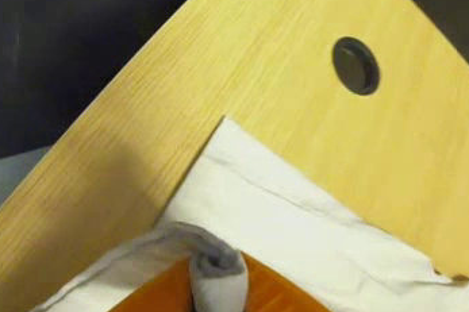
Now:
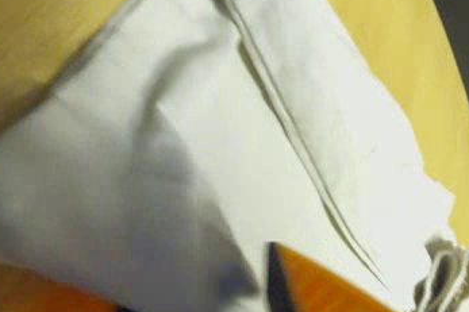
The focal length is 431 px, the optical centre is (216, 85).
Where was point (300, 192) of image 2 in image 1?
hidden
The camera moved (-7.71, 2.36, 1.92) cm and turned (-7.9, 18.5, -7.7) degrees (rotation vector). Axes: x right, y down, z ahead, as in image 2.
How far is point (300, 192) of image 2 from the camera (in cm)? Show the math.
In image 1: hidden, so can't triangulate
Depth ≈ 20.6 cm
